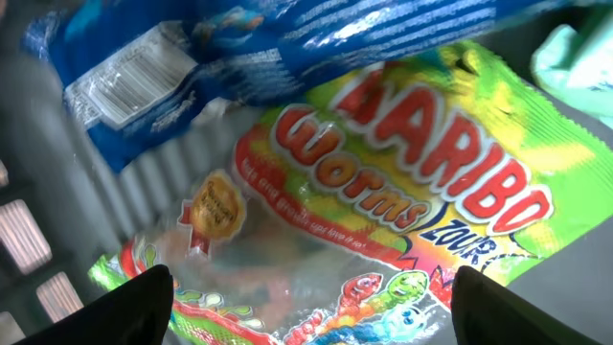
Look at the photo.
How far do I shift left or right to line up with the crinkled blue packet @ <149, 57> in centimeters? Roughly is fine. Write numbers in words.
Four centimetres left.
The crinkled blue packet @ <149, 57> relative to the end effector axis, up/down, as seen from the wrist camera in centimeters? Roughly is fine. Write numbers in words.
Six centimetres up.
Looking at this photo, what's the depth of the crinkled blue packet @ <149, 57> in centimeters? Roughly is fine. Write numbers in words.
Nine centimetres.
